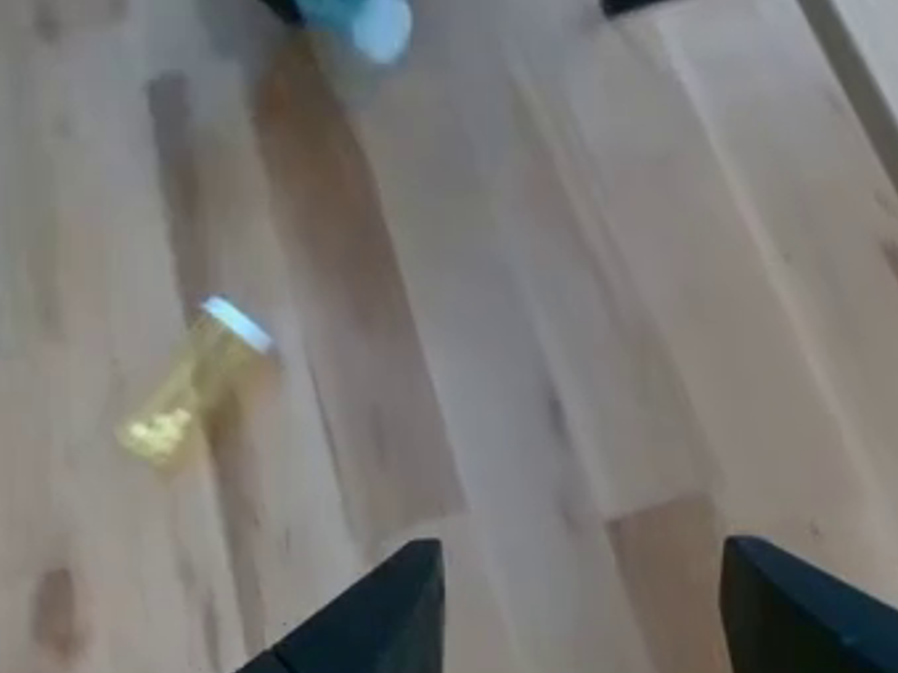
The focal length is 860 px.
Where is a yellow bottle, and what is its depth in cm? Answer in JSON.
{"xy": [223, 348], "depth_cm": 31.9}
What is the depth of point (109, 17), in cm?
39.0
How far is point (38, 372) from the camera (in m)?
0.34
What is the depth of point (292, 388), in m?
0.33
